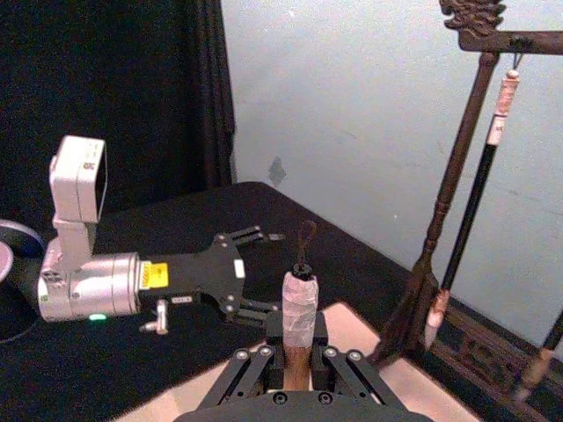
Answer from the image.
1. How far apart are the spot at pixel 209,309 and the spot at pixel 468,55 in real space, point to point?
45.2 cm
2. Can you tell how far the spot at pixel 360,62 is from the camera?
52.7 cm
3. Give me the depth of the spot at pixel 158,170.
84.2 cm
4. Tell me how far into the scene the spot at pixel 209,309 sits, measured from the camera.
47.0 cm
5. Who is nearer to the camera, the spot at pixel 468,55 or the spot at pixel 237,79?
the spot at pixel 468,55
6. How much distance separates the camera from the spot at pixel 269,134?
78.5 cm
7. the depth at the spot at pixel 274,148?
78.3 cm
